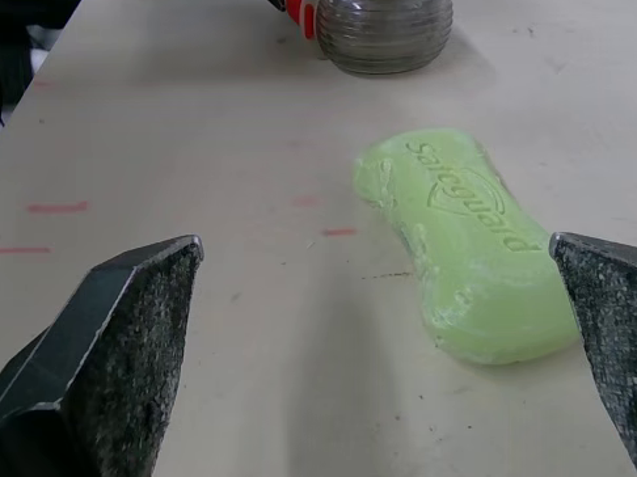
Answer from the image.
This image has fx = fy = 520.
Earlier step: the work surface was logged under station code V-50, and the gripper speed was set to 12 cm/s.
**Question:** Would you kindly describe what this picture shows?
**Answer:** A green bar of Safeguard soap lies on a pale, marked surface between two dark gripper fingers, with a clear, ribbed, rounded object near the top edge.

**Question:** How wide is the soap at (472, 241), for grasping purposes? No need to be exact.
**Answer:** 4 cm

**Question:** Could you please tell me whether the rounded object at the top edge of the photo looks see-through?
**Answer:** Yes, it does.

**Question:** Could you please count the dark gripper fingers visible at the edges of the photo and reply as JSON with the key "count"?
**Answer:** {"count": 2}

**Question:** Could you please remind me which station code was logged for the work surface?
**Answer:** V-50

